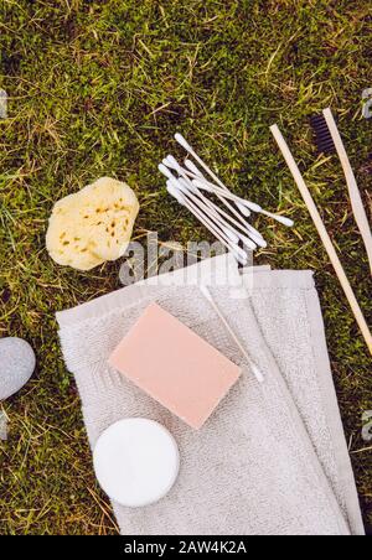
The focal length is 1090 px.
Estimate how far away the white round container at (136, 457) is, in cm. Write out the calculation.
Edges: (136, 418), (136, 507)
Physical span ≈ 6.1 cm
Span in pixels = 507 − 418 = 89 px
Distance from the camera = focal length × physical span / span in pixels = 1090 × 6.1 / 89 = 74.7 cm
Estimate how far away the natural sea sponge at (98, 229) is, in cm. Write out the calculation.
Edges: (94, 181), (94, 268)
Physical span ≈ 6.1 cm
Span in pixels = 268 − 181 = 87 px
Distance from the camera = focal length × physical span / span in pixels = 1090 × 6.1 / 87 = 76.4 cm
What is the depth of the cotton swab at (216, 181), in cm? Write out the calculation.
Edges: (174, 134), (247, 217)
Physical span ≈ 7.7 cm
Span in pixels = √((247 − 174)² + (217 − 134)²) = 111 px
Distance from the camera = focal length × physical span / span in pixels = 1090 × 7.7 / 111 = 75.6 cm
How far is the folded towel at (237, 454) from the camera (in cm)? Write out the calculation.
Edges: (57, 315), (363, 533)
Physical span ≈ 25.8 cm
Span in pixels = √((363 − 57)² + (533 − 315)²) = 376 px
Distance from the camera = focal length × physical span / span in pixels = 1090 × 25.8 / 376 = 74.8 cm
